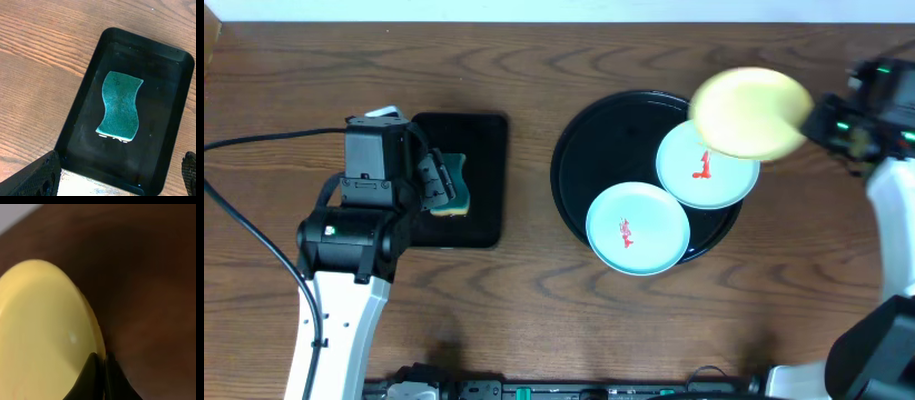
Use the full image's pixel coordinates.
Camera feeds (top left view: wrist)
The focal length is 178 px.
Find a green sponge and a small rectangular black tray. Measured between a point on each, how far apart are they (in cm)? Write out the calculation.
Green sponge: pixel (120, 105), depth ≈ 31.2 cm
Small rectangular black tray: pixel (172, 114), depth ≈ 34.3 cm
Gap across the image ≈ 10.2 cm
Depth gap = 34.3 - 31.2 = 3.1 cm
Straight-line distance = √(gap across the image² + depth gap²) = √(10.2² + 3.1²) = 10.7 cm
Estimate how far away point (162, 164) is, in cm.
31.7
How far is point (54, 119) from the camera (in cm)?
33.2
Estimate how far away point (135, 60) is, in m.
0.36
